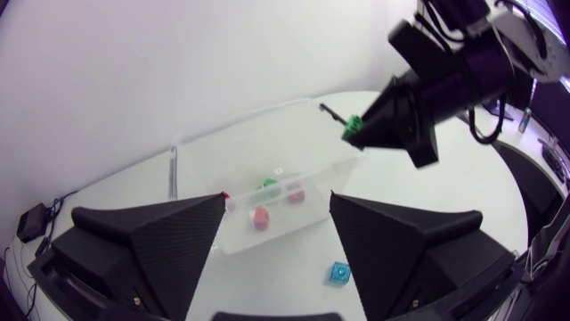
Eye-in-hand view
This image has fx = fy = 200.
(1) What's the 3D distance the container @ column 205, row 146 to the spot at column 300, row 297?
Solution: 0.312 m.
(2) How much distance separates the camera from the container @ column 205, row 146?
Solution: 0.354 m.
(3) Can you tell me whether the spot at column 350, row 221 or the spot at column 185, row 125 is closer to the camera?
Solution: The spot at column 350, row 221.
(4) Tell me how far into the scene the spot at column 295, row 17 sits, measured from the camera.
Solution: 0.575 m.
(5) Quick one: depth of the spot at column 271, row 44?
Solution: 0.592 m.
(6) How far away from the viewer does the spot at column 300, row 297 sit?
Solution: 0.259 m.
